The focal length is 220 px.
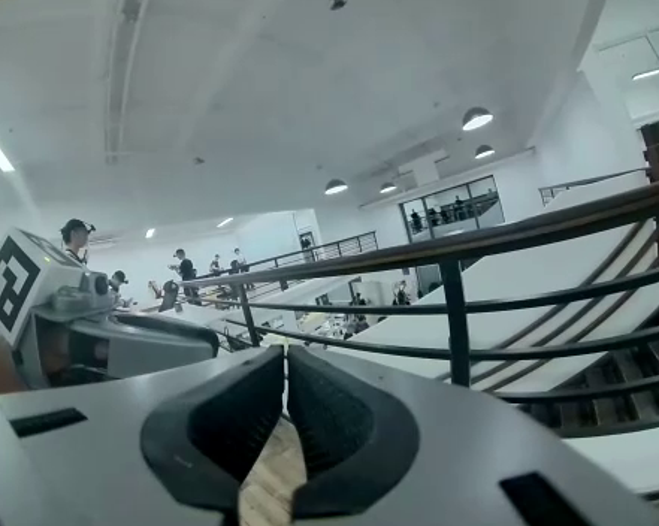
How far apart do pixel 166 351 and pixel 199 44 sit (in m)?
2.97

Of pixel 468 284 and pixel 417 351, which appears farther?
pixel 468 284

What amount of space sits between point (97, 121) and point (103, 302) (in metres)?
3.55

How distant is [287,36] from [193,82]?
1277 millimetres

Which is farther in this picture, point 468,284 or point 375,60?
point 375,60

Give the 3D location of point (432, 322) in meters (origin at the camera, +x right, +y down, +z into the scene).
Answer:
(1.098, 0.630, 2.360)

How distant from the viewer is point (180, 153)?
118.25 inches

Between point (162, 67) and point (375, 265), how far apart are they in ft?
9.81

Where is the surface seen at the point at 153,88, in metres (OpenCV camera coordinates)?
(-2.040, -2.081, 1.713)

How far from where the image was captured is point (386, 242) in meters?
7.11

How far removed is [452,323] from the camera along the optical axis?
2.357 ft

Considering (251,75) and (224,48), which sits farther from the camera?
(251,75)

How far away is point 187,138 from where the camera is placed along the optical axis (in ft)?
9.24

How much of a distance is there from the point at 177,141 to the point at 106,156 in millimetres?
1181

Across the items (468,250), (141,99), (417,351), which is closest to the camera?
(468,250)

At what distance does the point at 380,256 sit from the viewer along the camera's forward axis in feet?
3.08

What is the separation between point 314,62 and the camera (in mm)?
2264

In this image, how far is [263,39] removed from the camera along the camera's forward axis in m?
1.74

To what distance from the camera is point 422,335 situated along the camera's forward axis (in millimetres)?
2425

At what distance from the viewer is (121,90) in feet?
4.72

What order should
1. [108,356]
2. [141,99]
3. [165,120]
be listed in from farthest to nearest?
[165,120]
[141,99]
[108,356]

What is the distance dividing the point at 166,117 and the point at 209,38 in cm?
135.0

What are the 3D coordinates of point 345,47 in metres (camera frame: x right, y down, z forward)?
(0.322, -2.640, 2.114)
